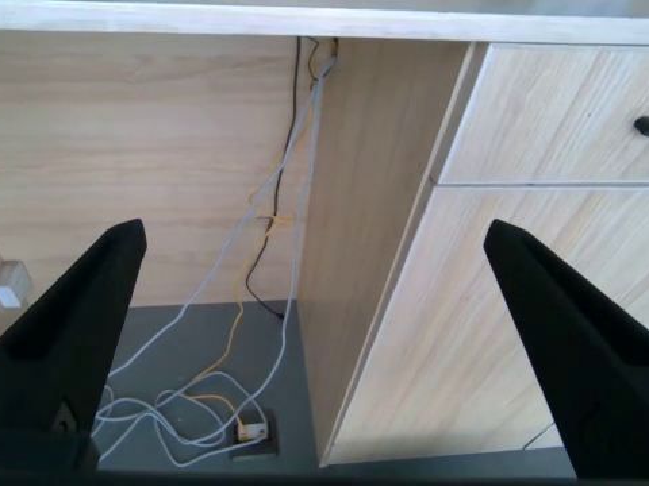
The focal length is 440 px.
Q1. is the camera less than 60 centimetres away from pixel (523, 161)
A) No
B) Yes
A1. B

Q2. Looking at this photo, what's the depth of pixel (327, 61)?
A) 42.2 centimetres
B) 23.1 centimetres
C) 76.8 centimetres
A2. C

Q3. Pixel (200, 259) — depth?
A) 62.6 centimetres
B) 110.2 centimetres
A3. B

